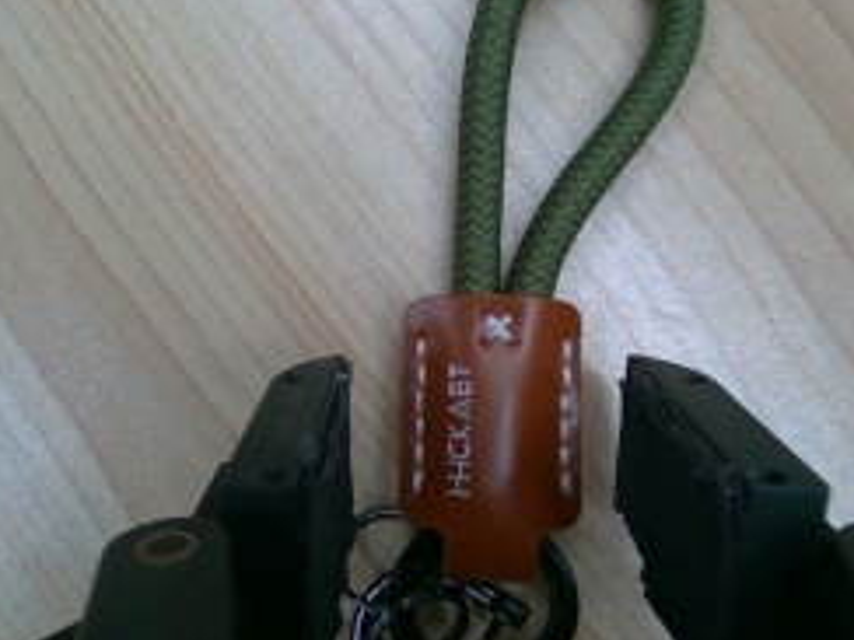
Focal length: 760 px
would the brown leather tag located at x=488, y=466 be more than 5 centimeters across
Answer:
No.
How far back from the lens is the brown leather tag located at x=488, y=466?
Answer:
Looks like 103 millimeters.
